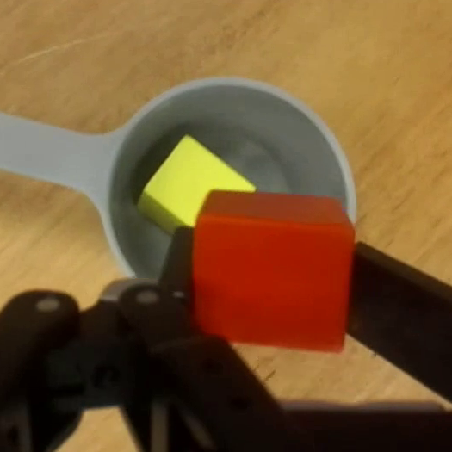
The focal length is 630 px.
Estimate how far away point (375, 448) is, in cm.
8.8
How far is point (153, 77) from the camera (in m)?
0.281
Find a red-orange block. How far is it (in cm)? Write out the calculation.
Location: (272, 283)
Opposite edges: (192, 262), (351, 277)
Apparent size = sqrt((351 - 192)^2 + (277 - 262)^2) = 160 px
Actual size ≈ 3.4 cm
Distance = focal length * actual size / apparent size = 630 * 3.4 / 160 = 13.4 cm
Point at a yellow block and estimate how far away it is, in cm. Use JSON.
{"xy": [192, 181], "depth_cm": 23.7}
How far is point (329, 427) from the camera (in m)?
0.091
